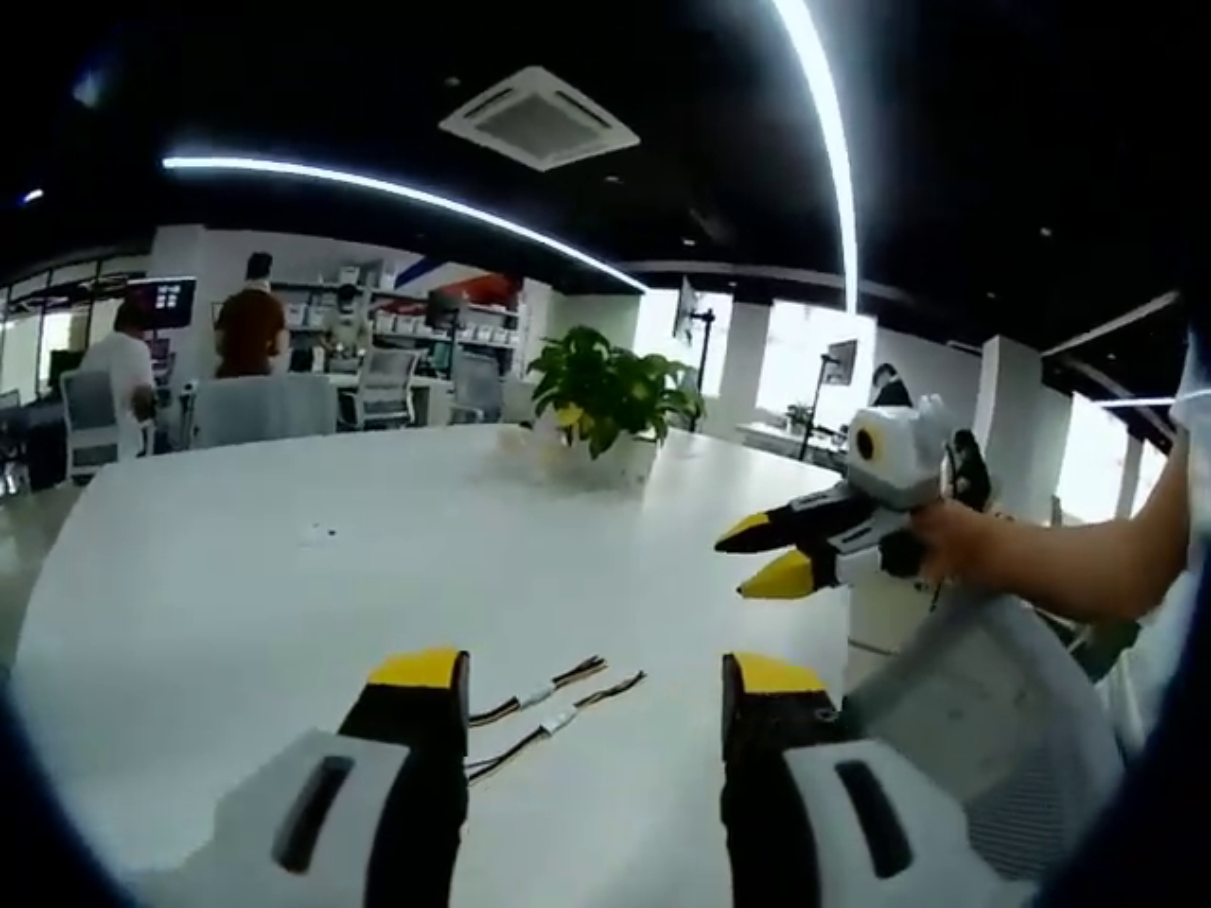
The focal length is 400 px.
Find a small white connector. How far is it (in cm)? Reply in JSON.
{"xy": [553, 721], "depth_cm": 24.6}
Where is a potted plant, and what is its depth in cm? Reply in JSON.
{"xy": [602, 405], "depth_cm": 78.5}
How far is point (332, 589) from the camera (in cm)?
33.3
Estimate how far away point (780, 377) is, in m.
5.084
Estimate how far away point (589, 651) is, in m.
0.338
